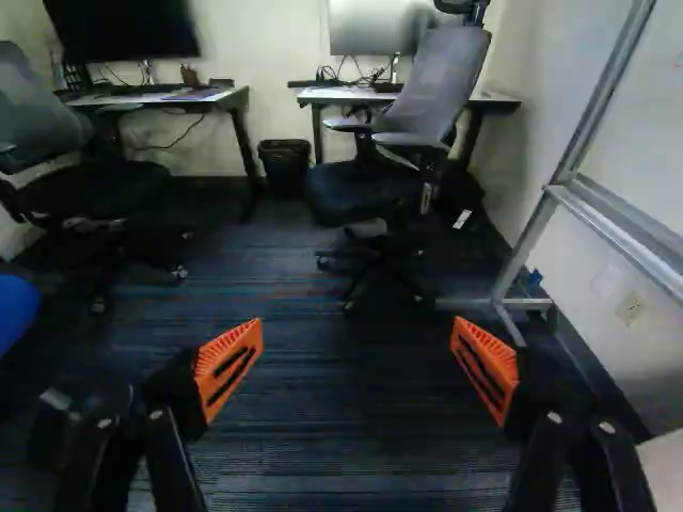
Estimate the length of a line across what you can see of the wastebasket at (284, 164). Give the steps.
Real span: about 43.4 cm
Opposite edges: (284, 140), (284, 197)
Span in pixels = 197 - 140 = 57 px
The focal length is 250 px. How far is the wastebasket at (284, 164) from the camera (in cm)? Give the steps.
Depth = focal length * real span / span in pixels = 250 * 43.4 / 57 = 190.4 cm
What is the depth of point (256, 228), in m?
1.78
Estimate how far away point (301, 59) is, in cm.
171.1
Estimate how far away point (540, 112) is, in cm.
126.5
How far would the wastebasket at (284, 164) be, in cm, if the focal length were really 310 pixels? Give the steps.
Depth = focal length * real span / span in pixels = 310 * 43.4 / 57 = 236.0 cm
